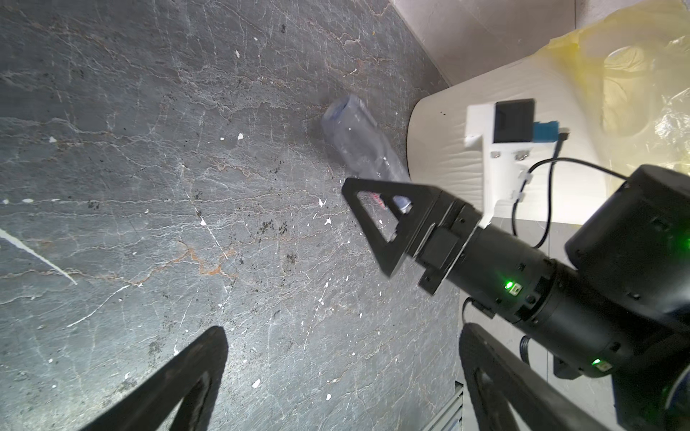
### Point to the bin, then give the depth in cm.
(447,149), 38 centimeters

